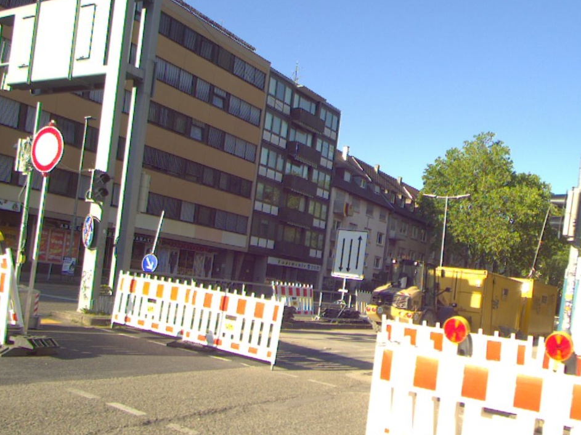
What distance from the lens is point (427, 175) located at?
72834mm

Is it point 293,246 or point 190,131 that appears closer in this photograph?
point 190,131

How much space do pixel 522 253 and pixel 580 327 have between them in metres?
71.8

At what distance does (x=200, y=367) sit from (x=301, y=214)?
1795 inches

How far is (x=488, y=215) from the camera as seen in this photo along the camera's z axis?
67.7m

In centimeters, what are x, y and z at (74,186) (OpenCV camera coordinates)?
(-1238, -160, 3700)

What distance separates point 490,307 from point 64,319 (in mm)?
16586

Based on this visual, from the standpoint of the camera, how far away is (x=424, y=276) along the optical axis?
1925cm

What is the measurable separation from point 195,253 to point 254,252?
6.04 m

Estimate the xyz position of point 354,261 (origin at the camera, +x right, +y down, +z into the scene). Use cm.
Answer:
(219, 144, 2047)

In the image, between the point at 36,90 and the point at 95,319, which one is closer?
the point at 95,319

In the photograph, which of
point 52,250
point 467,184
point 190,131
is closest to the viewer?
point 52,250

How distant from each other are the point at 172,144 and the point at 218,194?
560 cm

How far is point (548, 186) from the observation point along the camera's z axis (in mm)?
73885

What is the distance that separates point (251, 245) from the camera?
5012cm

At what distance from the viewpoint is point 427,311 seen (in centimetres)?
1902

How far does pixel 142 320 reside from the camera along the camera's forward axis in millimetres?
11800

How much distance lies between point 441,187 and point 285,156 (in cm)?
2754

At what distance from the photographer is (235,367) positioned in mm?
9309

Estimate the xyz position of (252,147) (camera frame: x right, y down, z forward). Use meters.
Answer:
(-2.93, -5.31, 49.69)

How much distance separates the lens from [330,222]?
5981 centimetres

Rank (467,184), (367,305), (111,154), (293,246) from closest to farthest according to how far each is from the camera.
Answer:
(111,154) → (367,305) → (293,246) → (467,184)

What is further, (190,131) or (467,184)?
(467,184)
